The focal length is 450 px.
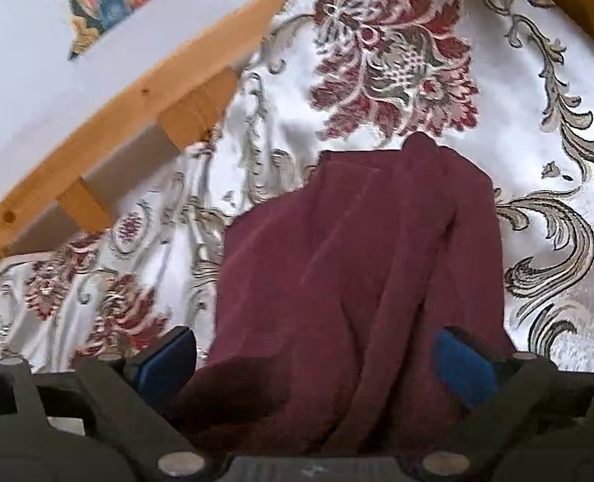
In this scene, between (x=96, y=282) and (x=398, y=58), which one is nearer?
(x=398, y=58)

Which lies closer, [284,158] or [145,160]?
[284,158]

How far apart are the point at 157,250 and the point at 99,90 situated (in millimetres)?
288

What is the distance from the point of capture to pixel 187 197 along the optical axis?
18.53 inches

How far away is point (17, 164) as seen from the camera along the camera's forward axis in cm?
61.4

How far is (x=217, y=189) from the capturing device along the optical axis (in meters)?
0.45

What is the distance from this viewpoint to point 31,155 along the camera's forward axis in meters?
0.61

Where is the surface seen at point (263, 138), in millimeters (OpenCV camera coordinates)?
(-31, -96, 417)

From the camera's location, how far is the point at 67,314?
0.50 meters

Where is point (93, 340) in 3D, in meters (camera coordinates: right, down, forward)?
(-0.218, 0.107, 0.440)

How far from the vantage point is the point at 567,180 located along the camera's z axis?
225 mm

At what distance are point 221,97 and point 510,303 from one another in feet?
1.54

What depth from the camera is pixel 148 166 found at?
608 mm

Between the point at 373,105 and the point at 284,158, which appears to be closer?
the point at 373,105

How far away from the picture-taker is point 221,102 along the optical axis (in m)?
0.56

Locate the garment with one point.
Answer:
(359, 277)

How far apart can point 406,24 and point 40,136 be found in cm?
55.3

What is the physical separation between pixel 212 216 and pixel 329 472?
1.242ft
